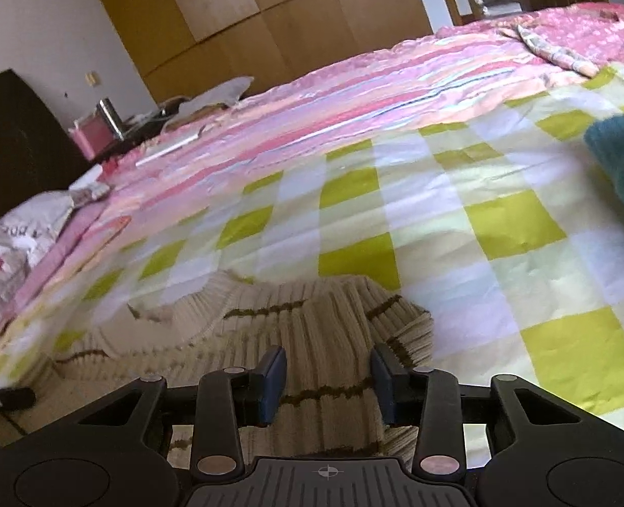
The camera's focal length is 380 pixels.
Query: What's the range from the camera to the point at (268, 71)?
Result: roughly 200.2 centimeters
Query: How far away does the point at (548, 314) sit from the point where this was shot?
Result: roughly 16.6 centimeters
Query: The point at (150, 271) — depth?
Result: roughly 40.7 centimeters
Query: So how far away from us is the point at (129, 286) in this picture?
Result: roughly 40.0 centimeters
